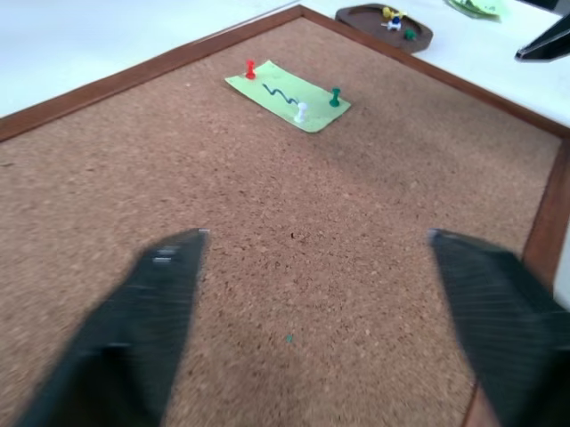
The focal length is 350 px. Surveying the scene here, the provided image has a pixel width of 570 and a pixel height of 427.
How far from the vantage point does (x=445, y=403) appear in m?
0.14

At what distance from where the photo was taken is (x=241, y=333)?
0.15 meters

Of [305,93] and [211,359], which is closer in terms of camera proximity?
[211,359]

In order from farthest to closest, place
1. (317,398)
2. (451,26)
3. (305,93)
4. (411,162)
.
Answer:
1. (451,26)
2. (305,93)
3. (411,162)
4. (317,398)

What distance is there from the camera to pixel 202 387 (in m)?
0.13

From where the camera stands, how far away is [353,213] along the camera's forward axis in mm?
198

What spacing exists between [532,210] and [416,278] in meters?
0.11

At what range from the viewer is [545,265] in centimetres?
19.6

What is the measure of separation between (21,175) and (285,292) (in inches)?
5.90

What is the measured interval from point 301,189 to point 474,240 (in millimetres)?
124

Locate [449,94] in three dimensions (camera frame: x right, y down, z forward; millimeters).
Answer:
(143, -105, 300)

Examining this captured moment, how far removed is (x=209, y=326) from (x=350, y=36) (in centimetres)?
31.8

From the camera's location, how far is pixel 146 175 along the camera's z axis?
0.632 feet

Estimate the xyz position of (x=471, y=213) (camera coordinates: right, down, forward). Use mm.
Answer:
(115, -1, 213)

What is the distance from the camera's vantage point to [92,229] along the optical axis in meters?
0.17

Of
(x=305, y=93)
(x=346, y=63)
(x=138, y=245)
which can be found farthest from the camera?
(x=346, y=63)

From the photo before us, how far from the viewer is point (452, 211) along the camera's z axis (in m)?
0.21

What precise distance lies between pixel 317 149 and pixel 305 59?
0.12 m

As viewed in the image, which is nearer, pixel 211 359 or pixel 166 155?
pixel 211 359

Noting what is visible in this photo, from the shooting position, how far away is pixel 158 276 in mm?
74

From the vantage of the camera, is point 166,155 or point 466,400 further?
point 166,155

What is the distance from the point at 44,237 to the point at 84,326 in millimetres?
125

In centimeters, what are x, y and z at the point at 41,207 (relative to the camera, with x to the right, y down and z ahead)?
(-11.9, -0.4, 17.1)
